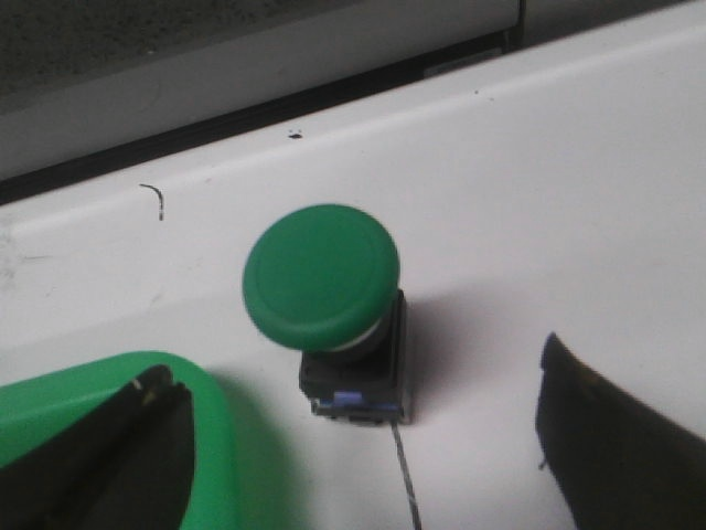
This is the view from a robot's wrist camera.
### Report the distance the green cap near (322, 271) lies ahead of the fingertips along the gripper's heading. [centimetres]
1.8 cm.

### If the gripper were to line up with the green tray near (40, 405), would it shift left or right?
Left.

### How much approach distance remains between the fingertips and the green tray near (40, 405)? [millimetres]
42 mm.

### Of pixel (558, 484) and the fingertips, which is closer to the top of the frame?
The fingertips.

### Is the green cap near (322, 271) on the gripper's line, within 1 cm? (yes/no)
No.

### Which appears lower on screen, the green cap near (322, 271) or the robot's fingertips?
The robot's fingertips.

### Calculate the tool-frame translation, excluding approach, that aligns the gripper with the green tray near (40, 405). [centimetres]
Left by 9.8 cm, then down by 3.2 cm.

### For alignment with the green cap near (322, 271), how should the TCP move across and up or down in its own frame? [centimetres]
Left by 0.9 cm, then up by 2.3 cm.

